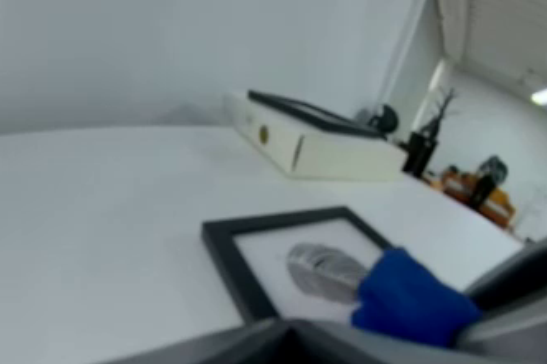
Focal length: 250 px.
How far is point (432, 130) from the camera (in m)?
2.86
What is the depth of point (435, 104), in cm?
386.3
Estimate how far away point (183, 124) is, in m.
0.51
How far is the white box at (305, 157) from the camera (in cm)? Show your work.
Actual size ≈ 6.5 cm
Edges: (299, 177), (316, 127)
Apparent size = √((316 - 299)² + (177 - 127)²) = 53 px
Depth = focal length × actual size / apparent size = 250 × 6.5 / 53 = 30.7 cm
